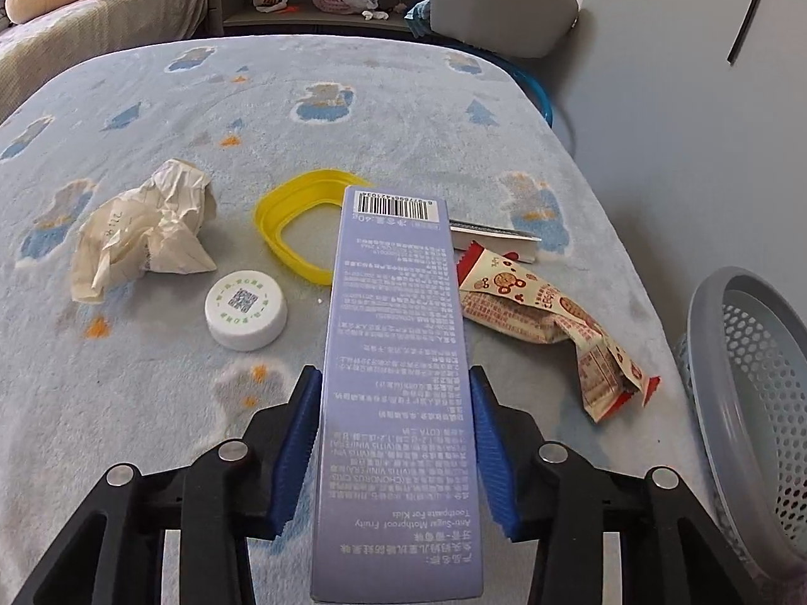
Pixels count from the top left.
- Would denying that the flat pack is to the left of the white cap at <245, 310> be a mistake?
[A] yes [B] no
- B
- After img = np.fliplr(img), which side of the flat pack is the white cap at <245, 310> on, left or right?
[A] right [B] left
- A
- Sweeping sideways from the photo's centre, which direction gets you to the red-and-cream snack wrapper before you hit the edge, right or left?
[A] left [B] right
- B
